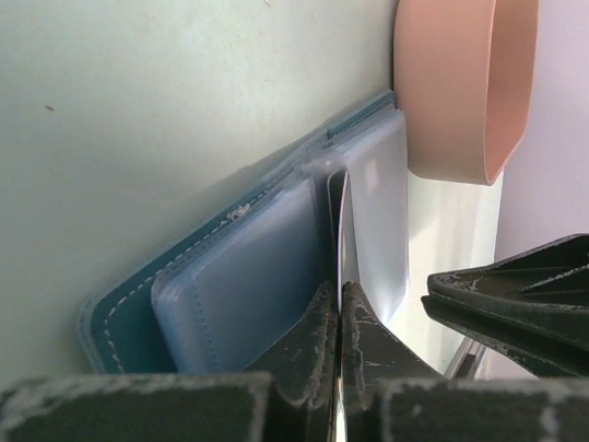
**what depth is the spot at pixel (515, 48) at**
The camera is 32.2 centimeters from the spot at pixel (515, 48).

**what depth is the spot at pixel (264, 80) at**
The camera is 12.9 centimeters from the spot at pixel (264, 80).

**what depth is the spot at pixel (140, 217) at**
The camera is 9.9 centimeters from the spot at pixel (140, 217).

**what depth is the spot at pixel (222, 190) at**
The camera is 12.0 centimeters from the spot at pixel (222, 190).

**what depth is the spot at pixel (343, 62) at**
The camera is 16.7 centimeters from the spot at pixel (343, 62).

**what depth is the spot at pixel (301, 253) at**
The camera is 13.5 centimeters from the spot at pixel (301, 253).

